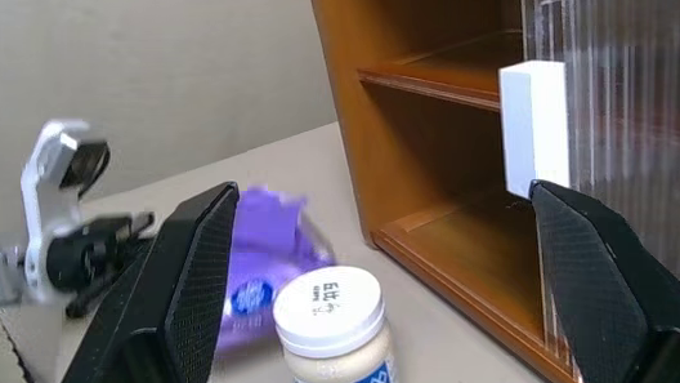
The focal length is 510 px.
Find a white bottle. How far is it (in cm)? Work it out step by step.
Position in the image: (329, 312)
Endpoints: (286, 359), (390, 335)
Size in pixels = sqrt((390 - 286)**2 + (359 - 335)**2) = 107 px
Real size ~ 5.3 cm
Distance = focal length * real size / size in pixels = 510 * 5.3 / 107 = 25.3 cm
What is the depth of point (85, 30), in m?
0.896
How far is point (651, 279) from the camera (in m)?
0.074
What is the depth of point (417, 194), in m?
0.445
